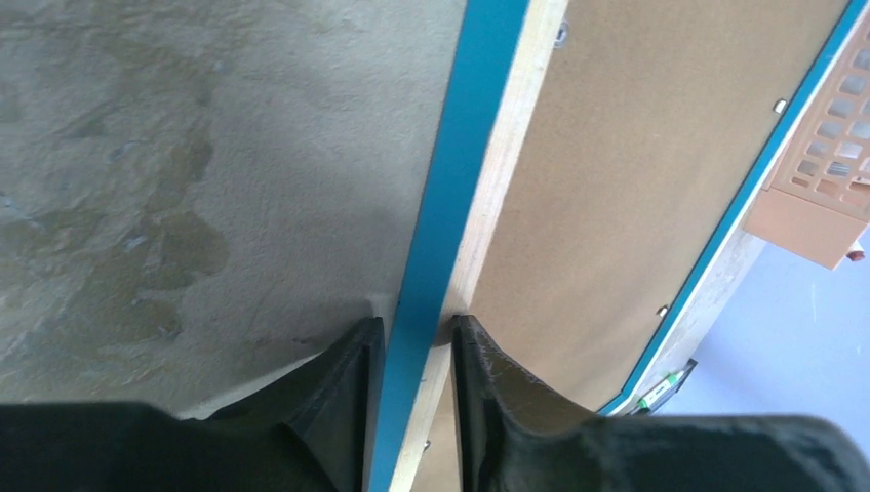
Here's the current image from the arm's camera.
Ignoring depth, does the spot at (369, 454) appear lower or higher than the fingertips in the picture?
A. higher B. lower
B.
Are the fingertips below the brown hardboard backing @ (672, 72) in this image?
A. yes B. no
A.
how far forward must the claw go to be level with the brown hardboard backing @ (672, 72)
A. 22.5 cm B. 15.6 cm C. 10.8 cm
C.
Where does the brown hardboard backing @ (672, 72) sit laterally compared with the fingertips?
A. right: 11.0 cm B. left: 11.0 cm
A.
